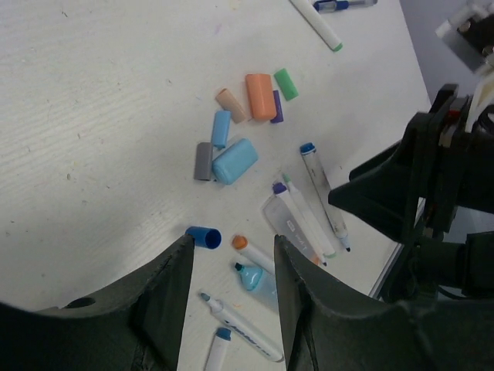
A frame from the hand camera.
If I'm looking through this camera, how far away is the dark blue cap at [306, 148], in centimeters? A rough figure will do. Format: JSON -> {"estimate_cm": 32}
How far forward of the tool tip is the grey cap at [204, 147], along the tool axis, in centimeters? A rough figure will do. Format: JSON -> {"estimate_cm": 11}
find the forward offset of the orange cap at [239, 243] from the fingertips along the tool axis
In centimeters, please. A rough figure will do. Format: JSON -> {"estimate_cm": 6}
Is the grey cap at [204, 147] on the gripper's line, within 2 cm? Format: JSON -> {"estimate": false}
If the gripper were to line up with the dark blue cap at [306, 148], would it shift left or right? Format: JSON -> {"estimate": "right"}
